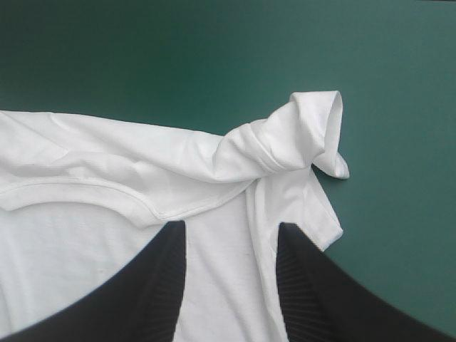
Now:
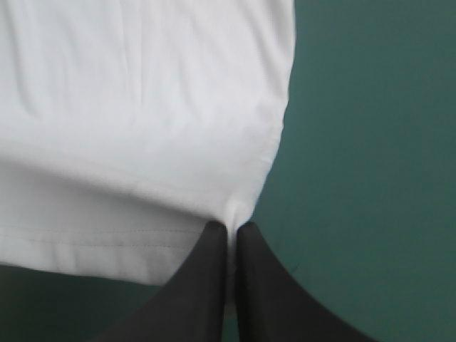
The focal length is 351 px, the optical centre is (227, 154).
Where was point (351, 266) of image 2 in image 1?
out of view
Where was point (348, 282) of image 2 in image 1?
out of view
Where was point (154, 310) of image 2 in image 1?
on the gripper
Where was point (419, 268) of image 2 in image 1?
out of view
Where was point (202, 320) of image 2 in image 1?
on the gripper
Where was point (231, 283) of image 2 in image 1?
on the gripper
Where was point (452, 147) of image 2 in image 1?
out of view
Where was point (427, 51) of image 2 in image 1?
out of view
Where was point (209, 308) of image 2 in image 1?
on the gripper
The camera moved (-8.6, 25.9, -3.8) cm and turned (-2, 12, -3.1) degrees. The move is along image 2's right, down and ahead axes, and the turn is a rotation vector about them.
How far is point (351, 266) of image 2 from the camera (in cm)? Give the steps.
Match in image 1: out of view, so can't triangulate
Depth ~ 30.5 cm
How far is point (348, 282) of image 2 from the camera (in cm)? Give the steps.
Match in image 1: out of view, so can't triangulate
Depth ~ 30.2 cm
